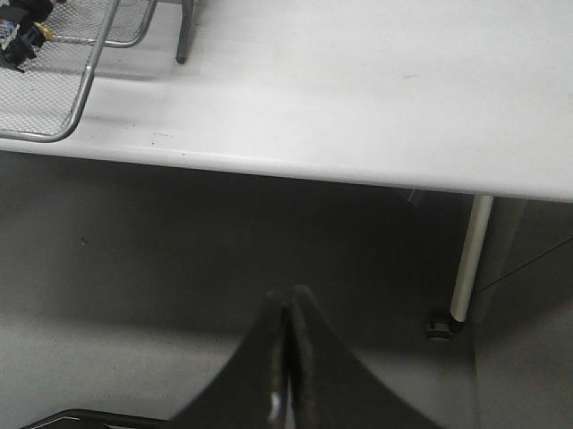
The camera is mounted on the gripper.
### Estimate how far from the lens the spot at (218,395) is. Report lengths in m. Reply in plain English.
The distance from the camera to the spot at (218,395) comes out to 0.068 meters.

### Distance of the button at pixel (21,29) from the lens, in m? Reply in plain English.
The image puts the button at pixel (21,29) at a depth of 0.332 meters.

### What's the camera-distance offset of the table leg at pixel (467,259) beyond the spot at (338,372), in m? Reply in plain English.
The front-to-back separation from the spot at (338,372) back to the table leg at pixel (467,259) is 0.851 meters.

